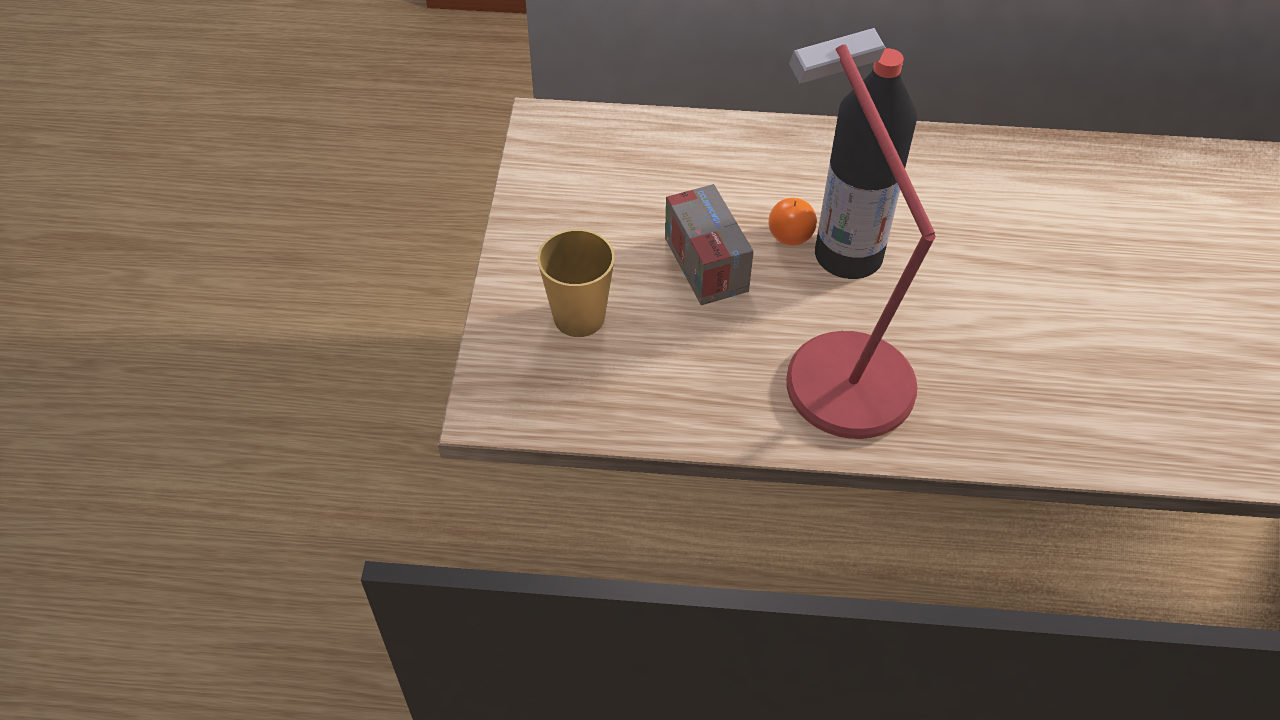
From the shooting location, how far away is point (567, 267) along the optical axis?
147.8 centimetres

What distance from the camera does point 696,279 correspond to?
1500 millimetres

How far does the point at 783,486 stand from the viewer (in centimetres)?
230.6

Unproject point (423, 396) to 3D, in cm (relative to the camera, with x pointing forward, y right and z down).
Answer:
(243.0, -42.9, 7.2)

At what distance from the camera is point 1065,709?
123.1 centimetres

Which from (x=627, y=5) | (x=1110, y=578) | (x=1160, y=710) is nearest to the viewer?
(x=1160, y=710)

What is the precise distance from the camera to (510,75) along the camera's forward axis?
9.935 ft

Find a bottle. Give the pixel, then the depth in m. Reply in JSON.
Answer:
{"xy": [864, 175], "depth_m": 1.404}

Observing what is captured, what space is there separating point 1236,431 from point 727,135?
29.46 inches

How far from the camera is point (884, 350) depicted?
4.758 ft

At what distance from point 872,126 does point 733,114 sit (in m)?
0.573

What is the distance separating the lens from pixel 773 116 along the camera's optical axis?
1729 mm

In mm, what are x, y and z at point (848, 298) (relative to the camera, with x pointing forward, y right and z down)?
(1523, 259, -76)

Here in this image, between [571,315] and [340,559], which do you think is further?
[340,559]

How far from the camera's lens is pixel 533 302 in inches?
59.71

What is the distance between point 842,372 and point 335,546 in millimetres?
1164

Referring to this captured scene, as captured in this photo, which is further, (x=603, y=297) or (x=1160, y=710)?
(x=603, y=297)

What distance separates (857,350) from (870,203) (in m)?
0.173
